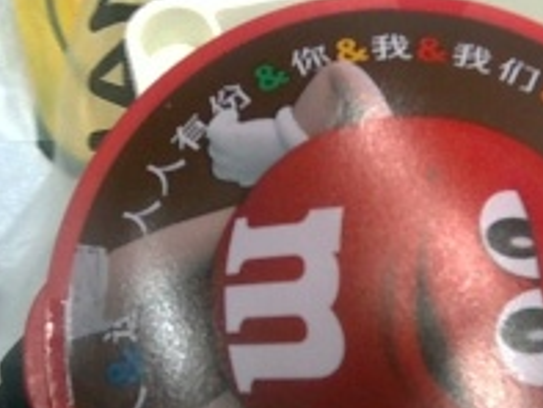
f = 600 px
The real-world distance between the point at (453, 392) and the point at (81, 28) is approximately 17 cm.
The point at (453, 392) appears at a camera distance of 6 cm.
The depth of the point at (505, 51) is 7 cm.
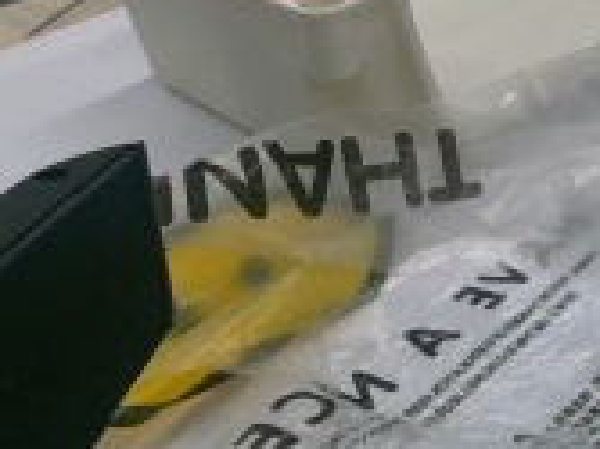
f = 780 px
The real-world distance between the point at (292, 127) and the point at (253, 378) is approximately 8 cm.
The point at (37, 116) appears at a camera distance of 40 cm.
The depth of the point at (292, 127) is 26 cm.
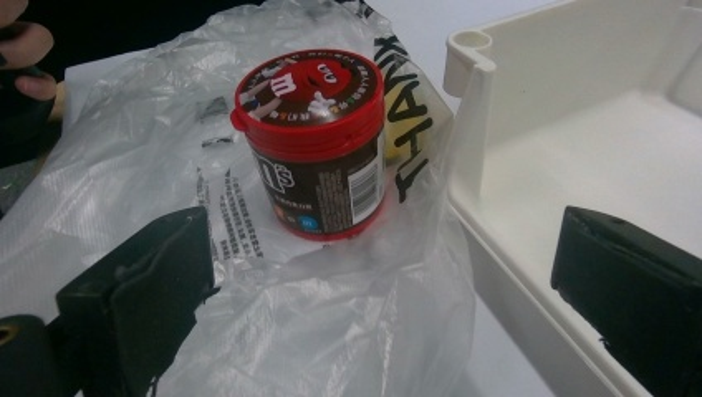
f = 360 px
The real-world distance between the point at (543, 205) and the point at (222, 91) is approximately 21 cm.
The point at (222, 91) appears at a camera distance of 24 cm.
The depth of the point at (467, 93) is 15 cm.
